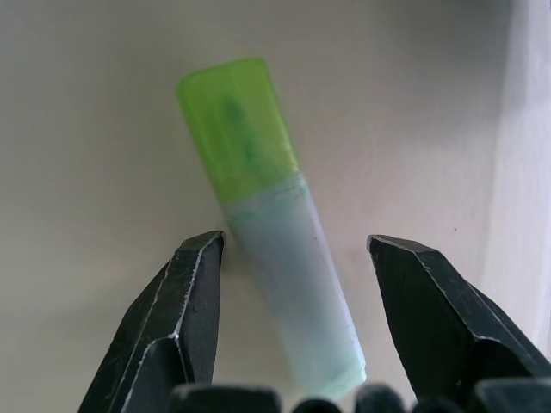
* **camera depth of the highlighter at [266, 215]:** 9.3 centimeters
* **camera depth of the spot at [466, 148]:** 14.7 centimeters
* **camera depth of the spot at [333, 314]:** 10.2 centimeters
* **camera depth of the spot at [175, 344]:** 5.9 centimeters
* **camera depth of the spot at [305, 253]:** 9.7 centimeters
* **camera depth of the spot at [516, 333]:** 6.0 centimeters
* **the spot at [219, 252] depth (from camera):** 9.4 centimeters
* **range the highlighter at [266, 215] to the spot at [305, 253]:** 1.6 centimeters
